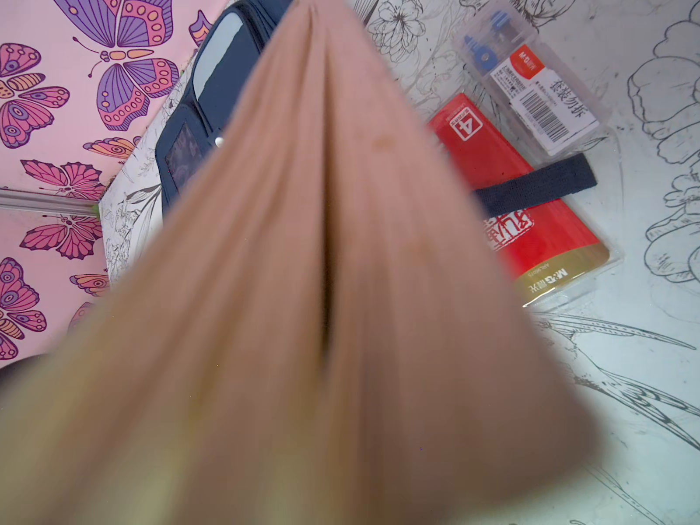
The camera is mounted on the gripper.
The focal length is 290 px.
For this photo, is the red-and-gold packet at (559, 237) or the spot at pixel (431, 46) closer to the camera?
Looks like the red-and-gold packet at (559, 237).
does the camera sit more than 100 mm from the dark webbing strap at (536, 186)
Yes.
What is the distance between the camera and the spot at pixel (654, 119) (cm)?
20.9 cm from the camera.
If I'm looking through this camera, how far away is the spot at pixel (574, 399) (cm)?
Roughly 23.1 cm.
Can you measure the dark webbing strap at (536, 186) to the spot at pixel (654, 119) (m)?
Looks like 0.070 m.
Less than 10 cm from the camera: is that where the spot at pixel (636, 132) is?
No.
